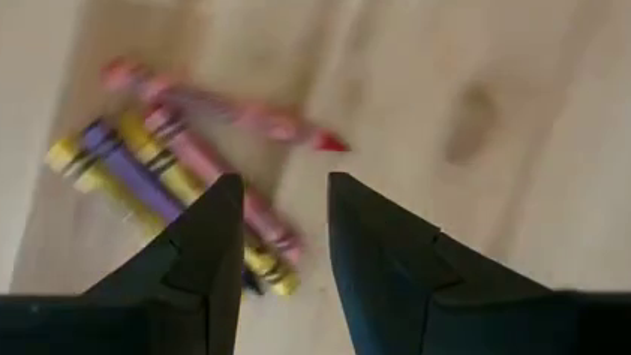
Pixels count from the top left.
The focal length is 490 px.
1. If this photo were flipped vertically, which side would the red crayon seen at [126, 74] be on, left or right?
left
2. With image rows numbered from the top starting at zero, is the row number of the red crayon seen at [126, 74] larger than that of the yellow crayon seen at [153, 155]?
no
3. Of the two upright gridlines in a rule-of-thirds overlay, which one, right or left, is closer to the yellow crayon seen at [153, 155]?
left
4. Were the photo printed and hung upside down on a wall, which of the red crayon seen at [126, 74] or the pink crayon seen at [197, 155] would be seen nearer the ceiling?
the pink crayon
